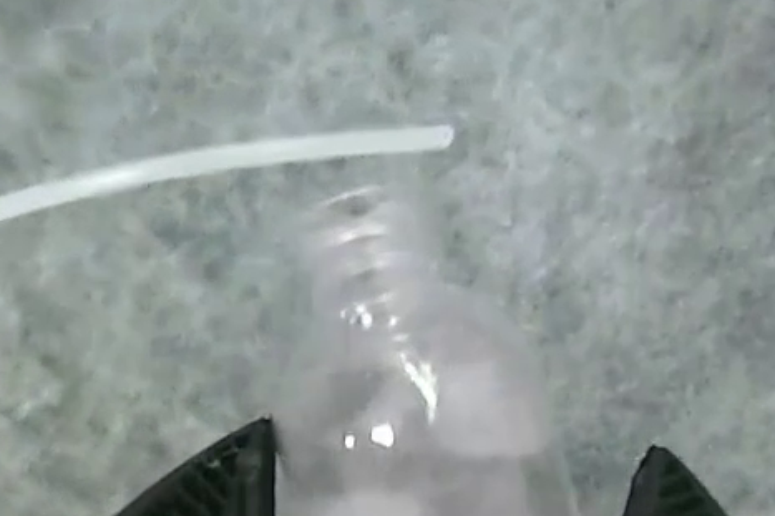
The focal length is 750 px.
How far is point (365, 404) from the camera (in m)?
0.138
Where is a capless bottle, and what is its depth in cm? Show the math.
Position in the image: (425, 428)
Edge pixels: (295, 502), (551, 432)
Size in pixels = sqrt((551 - 295)^2 + (502 - 432)^2) = 265 px
Actual size ≈ 5.1 cm
Distance from the camera = focal length * actual size / size in pixels = 750 * 5.1 / 265 = 14.4 cm
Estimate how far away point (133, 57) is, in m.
0.112
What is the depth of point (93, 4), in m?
0.109
